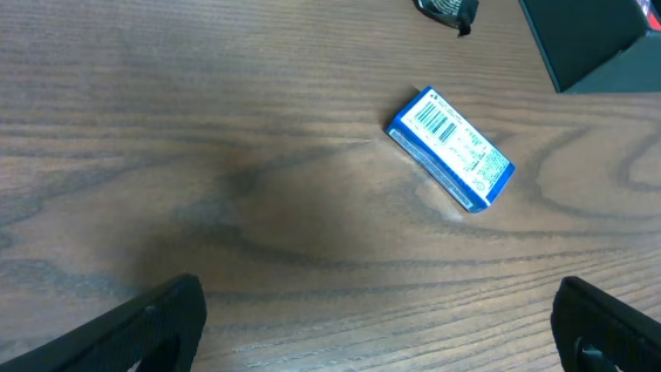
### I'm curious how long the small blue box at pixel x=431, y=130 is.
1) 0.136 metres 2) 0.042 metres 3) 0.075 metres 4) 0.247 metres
3

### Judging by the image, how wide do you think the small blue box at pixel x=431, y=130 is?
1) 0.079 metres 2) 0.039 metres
2

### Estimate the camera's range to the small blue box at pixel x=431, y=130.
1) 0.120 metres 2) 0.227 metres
2

